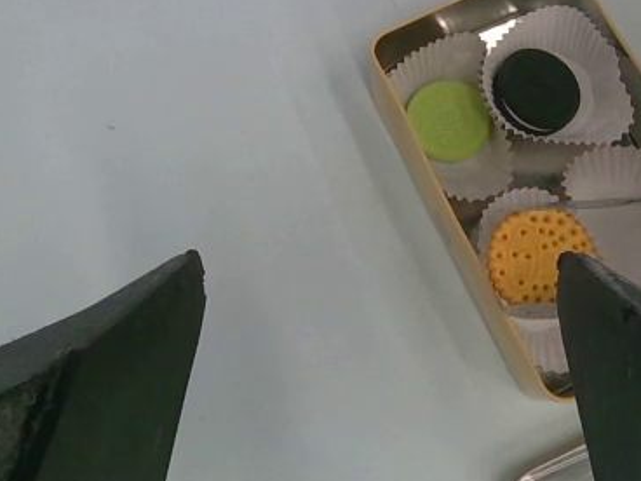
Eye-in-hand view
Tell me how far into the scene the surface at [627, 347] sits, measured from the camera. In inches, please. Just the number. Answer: 4.1
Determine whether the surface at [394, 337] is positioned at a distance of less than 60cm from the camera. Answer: Yes
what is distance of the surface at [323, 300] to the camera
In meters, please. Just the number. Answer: 0.345
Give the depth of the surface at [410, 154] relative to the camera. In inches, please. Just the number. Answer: 13.2
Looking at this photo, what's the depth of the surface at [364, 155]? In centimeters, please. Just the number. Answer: 35.9
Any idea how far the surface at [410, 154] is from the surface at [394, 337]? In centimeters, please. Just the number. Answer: 9.1
